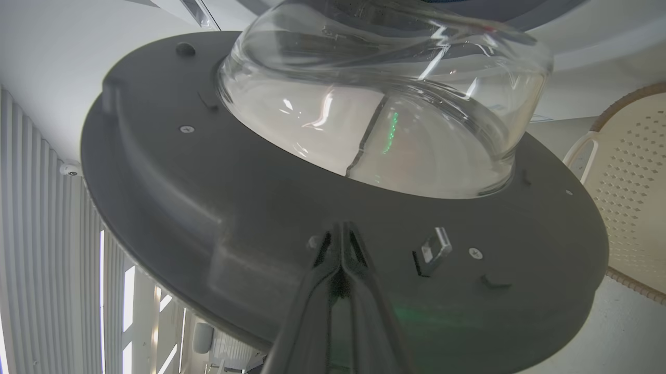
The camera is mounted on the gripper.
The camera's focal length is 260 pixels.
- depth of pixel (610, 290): 402 mm.
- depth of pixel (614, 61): 275 mm.
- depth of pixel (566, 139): 535 mm.
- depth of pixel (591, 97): 370 mm.
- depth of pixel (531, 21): 277 mm.
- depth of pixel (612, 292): 397 mm.
